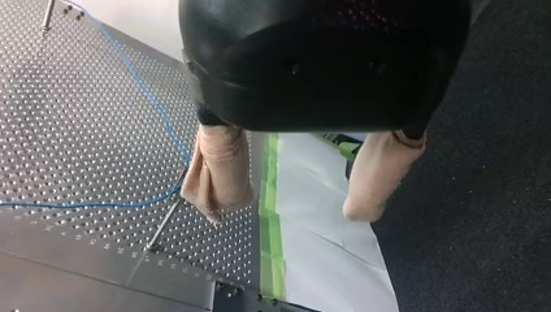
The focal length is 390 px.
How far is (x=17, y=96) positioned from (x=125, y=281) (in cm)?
39.7

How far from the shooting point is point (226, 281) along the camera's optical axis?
0.648 m

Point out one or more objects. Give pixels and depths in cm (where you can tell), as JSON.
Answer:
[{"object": "cable", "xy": [146, 91]}, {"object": "slim post", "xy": [161, 225], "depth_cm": 61.1}]

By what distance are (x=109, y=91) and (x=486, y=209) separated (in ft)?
2.733

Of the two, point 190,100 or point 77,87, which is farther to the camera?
point 190,100

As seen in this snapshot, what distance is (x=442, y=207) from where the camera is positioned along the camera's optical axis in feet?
3.008

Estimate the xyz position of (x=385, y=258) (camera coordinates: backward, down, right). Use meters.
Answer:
(-0.993, 0.226, 0.264)

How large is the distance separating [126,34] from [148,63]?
0.114 meters

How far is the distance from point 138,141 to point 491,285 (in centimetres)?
74.2

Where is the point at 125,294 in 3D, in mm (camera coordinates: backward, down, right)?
(-539, 172, -210)

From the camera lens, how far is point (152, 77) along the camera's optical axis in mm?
974

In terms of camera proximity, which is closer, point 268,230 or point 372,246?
point 268,230

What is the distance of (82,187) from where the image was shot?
62.8 centimetres

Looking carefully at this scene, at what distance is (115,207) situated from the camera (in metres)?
0.634

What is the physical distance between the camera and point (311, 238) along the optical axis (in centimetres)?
86.0

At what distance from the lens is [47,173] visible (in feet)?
2.005

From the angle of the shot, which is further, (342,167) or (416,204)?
(342,167)

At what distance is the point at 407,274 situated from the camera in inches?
36.31
